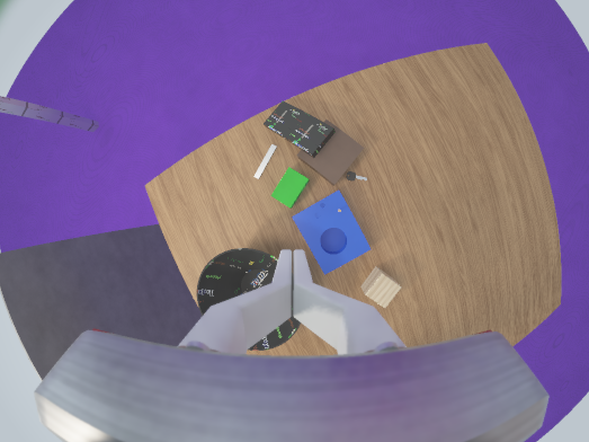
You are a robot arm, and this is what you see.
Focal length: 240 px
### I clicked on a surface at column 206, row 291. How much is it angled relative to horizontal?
64 degrees

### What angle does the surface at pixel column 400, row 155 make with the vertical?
90 degrees

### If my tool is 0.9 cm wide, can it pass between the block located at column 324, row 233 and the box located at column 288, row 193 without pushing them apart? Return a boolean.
true

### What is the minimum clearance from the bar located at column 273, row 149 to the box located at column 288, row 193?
4.4 cm

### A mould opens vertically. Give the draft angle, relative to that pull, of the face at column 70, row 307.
0 degrees

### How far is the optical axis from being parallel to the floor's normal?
7 degrees

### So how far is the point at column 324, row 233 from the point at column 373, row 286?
14.2 cm

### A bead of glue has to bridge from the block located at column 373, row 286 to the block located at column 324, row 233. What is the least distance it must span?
4.5 cm

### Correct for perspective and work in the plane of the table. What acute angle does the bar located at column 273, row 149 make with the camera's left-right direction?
60 degrees

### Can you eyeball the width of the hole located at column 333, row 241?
5.1 cm

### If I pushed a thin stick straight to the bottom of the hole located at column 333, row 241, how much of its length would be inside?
2.7 cm

